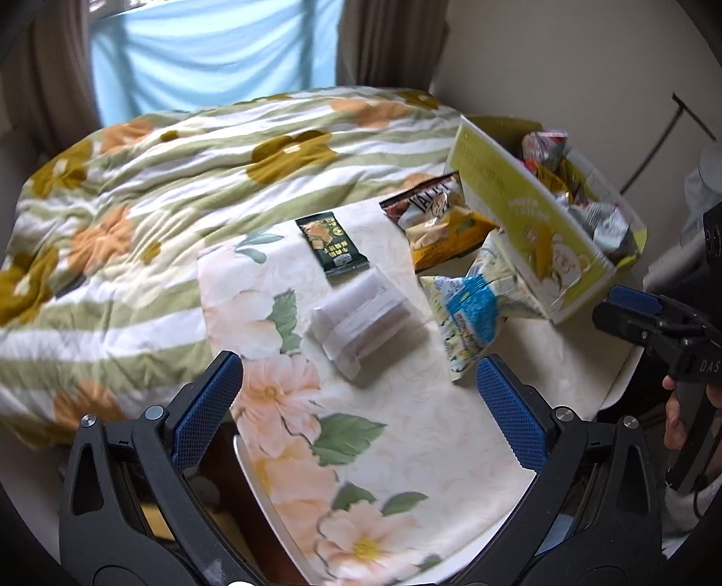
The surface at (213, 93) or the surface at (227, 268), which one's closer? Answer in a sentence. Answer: The nearer one is the surface at (227, 268).
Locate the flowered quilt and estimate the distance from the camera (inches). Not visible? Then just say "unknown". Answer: (136, 203), 23.3 inches
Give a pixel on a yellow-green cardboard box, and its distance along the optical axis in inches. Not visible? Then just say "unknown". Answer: (533, 226), 11.6 inches
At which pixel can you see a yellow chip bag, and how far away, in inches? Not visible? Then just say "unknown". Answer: (445, 226), 11.9 inches
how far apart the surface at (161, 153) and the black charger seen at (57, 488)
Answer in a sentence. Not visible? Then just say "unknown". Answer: unknown
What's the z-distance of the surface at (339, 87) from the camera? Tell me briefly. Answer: Approximately 44.3 inches.
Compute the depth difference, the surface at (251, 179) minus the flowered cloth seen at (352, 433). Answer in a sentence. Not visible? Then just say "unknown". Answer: The gap is 17.3 inches.
